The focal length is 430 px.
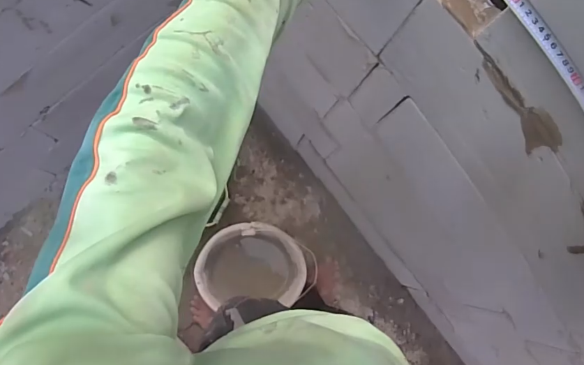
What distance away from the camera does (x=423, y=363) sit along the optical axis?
1395 millimetres

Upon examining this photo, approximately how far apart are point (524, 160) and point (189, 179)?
0.430 meters

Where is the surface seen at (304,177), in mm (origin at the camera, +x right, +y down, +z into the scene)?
(41, -16, 1414)

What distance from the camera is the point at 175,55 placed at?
0.283 metres

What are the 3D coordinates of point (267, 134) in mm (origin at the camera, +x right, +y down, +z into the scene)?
(-81, -157, 1411)

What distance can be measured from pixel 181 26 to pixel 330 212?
3.783 ft

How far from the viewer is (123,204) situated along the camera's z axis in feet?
0.790

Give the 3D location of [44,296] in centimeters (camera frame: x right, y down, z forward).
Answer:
(-12.1, 5.9, 18.2)

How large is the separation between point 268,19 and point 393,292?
1241 mm

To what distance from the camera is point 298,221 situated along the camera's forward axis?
1.399 meters

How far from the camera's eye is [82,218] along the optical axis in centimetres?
23.6

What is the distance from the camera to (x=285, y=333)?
48.0cm

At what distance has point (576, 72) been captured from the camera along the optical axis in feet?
1.109

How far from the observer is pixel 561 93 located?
0.379 metres

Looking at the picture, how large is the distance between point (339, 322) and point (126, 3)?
78.7 centimetres

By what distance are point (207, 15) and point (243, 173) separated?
113.7 cm

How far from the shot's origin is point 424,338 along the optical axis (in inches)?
54.46
